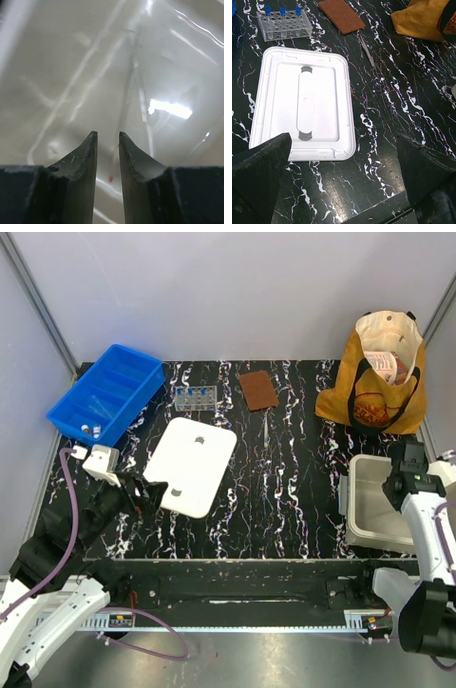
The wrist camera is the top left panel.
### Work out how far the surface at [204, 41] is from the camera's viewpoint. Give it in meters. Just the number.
0.203

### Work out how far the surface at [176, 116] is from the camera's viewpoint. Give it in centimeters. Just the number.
22.4

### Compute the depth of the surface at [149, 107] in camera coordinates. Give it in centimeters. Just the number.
22.7

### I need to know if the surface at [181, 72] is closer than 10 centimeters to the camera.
no

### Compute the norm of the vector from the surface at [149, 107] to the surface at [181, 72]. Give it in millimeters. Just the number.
55

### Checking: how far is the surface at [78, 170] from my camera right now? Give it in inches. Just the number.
3.0

